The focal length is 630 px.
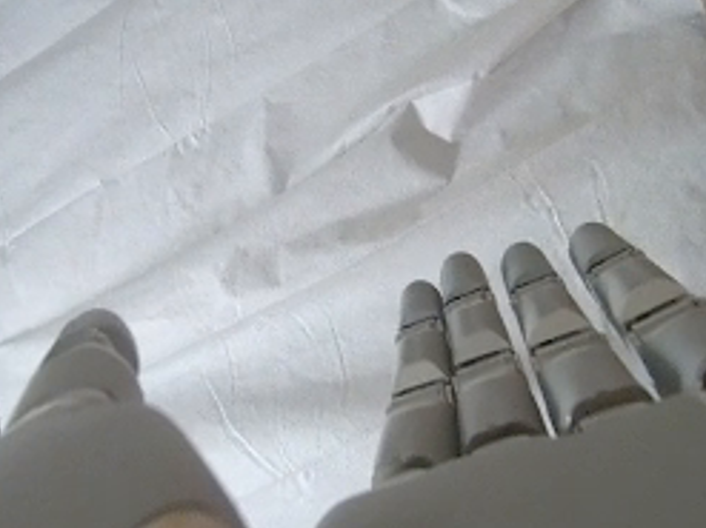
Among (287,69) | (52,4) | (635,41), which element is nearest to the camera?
(635,41)

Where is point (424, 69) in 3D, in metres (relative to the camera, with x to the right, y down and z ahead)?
(0.065, -0.167, 0.607)

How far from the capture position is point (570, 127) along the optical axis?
56.1 cm

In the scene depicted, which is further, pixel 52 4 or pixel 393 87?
pixel 52 4

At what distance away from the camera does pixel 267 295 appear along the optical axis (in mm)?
628

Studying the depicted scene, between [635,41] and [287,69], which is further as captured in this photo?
[287,69]

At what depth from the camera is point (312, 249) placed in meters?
0.618

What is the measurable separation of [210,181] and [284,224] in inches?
4.27

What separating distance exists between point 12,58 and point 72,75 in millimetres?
106

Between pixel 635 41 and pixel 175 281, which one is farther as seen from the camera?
pixel 175 281

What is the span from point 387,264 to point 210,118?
0.837 feet

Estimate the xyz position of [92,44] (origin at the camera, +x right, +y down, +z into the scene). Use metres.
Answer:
(-0.311, -0.239, 0.750)

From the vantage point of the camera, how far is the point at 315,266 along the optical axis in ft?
2.017

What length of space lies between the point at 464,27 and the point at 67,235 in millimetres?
497

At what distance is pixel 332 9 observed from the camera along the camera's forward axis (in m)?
0.647

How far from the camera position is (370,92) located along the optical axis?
62.3 centimetres

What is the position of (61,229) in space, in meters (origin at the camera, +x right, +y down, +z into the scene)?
(-0.352, -0.037, 0.747)

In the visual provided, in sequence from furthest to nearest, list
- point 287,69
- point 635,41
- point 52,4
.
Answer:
point 52,4 > point 287,69 > point 635,41

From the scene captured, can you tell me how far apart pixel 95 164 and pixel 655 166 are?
1.930ft

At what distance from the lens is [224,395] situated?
632mm

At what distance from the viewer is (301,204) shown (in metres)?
0.630

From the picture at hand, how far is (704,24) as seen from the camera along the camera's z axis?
530 millimetres

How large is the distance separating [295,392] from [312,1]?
0.364 meters
